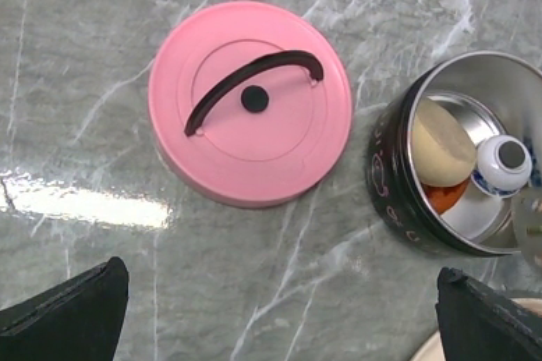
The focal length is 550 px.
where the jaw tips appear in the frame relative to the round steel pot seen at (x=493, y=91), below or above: Below.
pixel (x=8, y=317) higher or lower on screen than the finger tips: Lower.
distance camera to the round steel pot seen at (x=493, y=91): 348 millimetres.
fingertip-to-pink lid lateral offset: Left: 14 millimetres.
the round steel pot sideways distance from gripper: Right: 126 millimetres.
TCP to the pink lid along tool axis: 164 millimetres.
